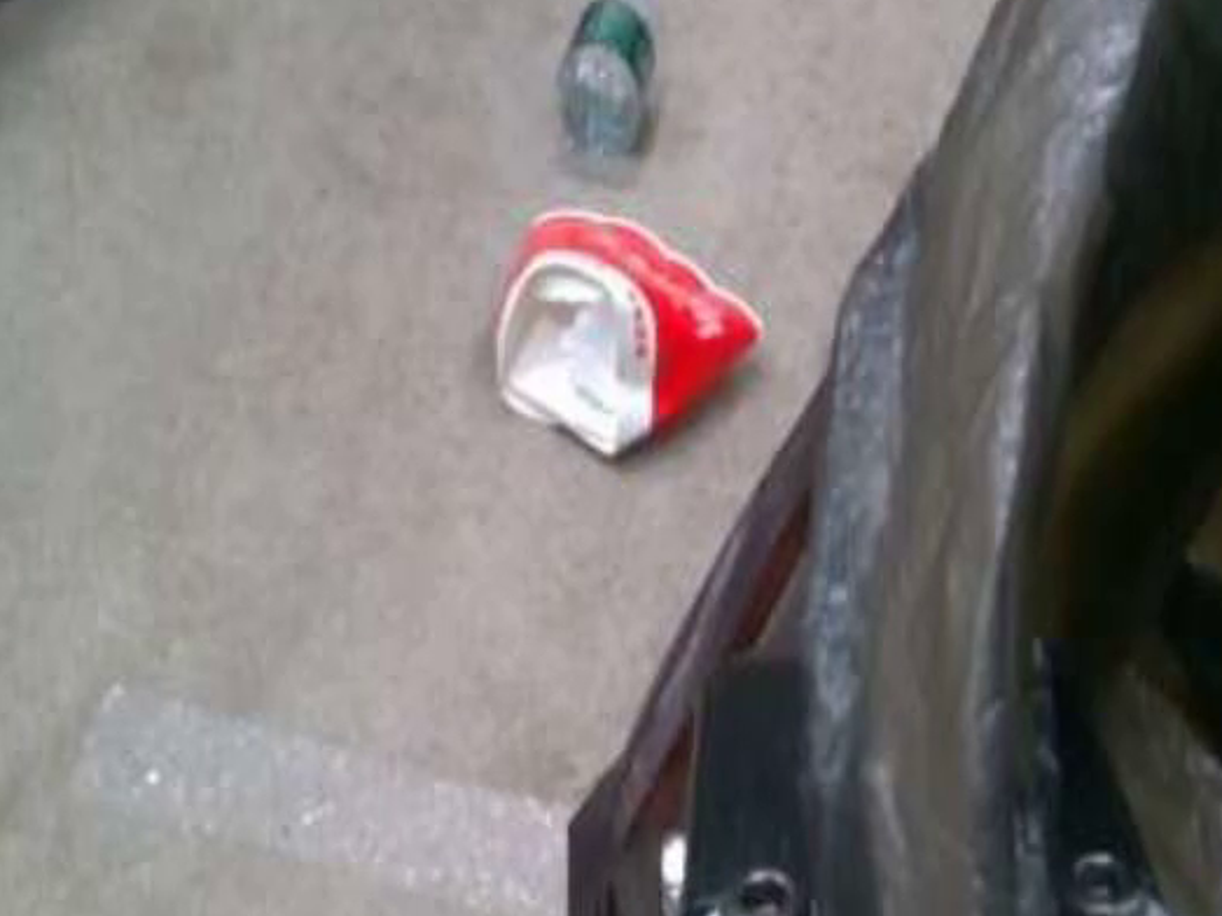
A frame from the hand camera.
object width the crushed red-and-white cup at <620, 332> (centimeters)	12.1
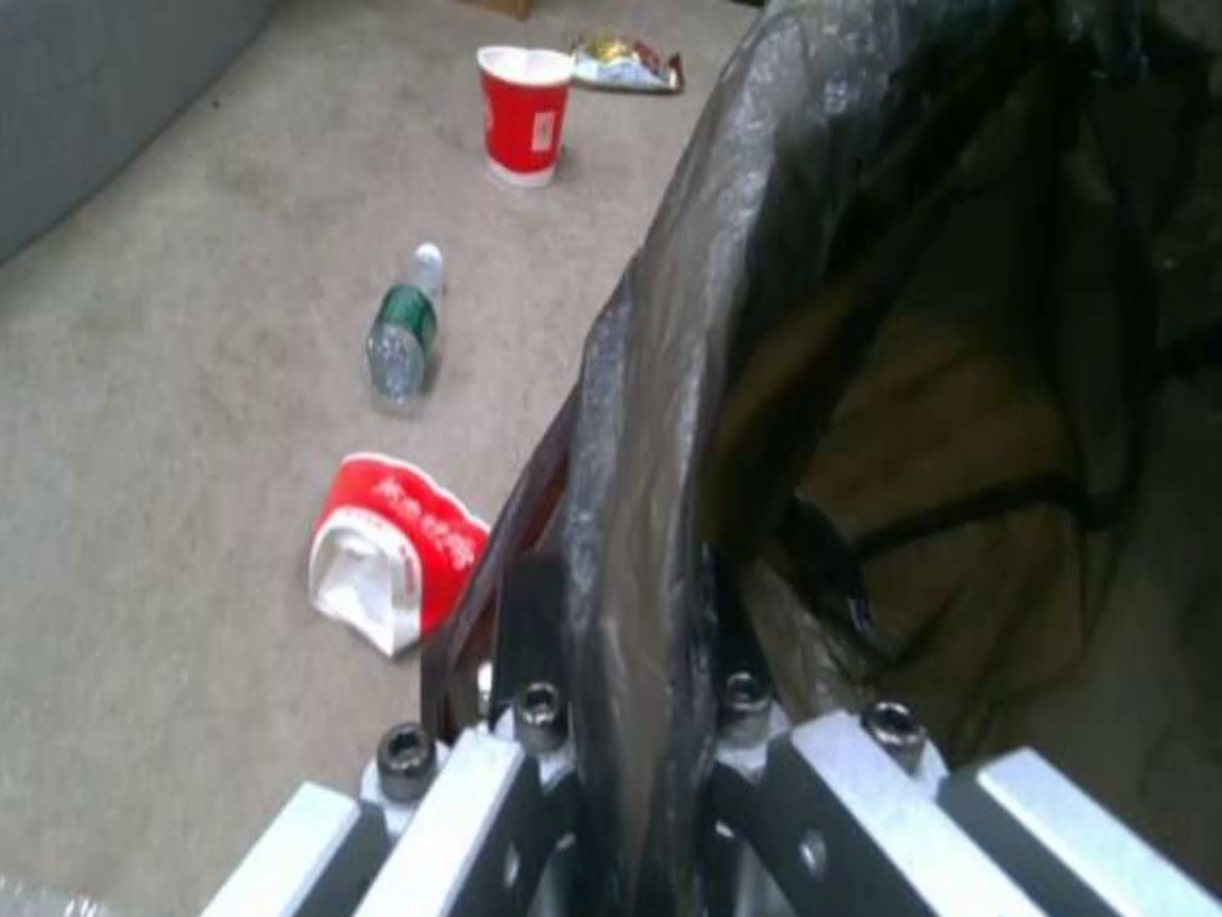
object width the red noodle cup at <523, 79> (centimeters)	10.6
